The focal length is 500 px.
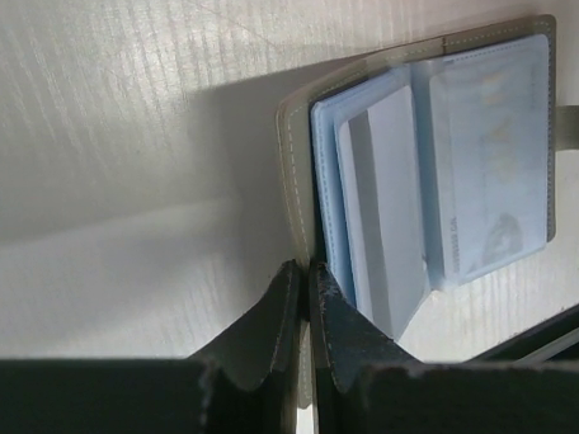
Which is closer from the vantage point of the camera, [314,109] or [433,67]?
[314,109]

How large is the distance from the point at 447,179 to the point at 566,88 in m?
0.087

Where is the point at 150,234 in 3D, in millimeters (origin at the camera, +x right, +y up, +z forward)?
(-45, -6, 158)

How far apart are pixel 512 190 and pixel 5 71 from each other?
0.184m

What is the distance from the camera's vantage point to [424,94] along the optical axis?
17.2cm

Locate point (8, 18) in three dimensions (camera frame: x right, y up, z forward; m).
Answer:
(-0.072, 0.051, 0.126)

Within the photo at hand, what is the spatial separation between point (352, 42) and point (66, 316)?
0.129 metres

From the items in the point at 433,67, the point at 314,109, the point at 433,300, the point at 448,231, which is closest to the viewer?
the point at 314,109

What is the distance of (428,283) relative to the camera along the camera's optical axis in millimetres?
196

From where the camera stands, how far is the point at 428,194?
183 millimetres

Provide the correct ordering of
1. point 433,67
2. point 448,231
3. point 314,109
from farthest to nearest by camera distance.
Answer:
point 448,231, point 433,67, point 314,109

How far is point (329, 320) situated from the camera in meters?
0.095

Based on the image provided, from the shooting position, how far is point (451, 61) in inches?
6.81

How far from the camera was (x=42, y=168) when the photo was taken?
0.457 ft

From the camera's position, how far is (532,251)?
0.219 m

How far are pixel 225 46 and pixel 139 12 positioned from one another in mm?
26

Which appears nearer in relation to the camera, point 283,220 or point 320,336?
point 320,336

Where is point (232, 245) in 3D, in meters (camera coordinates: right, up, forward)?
(-0.020, -0.010, 0.171)

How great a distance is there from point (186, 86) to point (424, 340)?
0.156m

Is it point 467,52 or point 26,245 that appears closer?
point 26,245

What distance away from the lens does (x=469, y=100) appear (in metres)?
0.180

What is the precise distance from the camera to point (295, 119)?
12.9 cm

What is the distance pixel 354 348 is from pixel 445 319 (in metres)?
0.163
